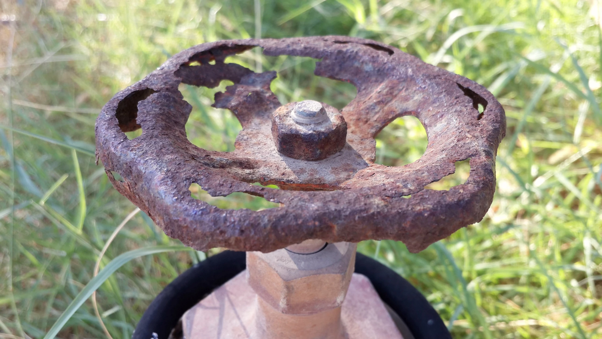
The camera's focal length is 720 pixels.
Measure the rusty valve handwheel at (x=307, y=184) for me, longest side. 2.9 in
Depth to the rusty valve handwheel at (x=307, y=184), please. 5.4 in
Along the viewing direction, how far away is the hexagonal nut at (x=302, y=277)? 5.8 in
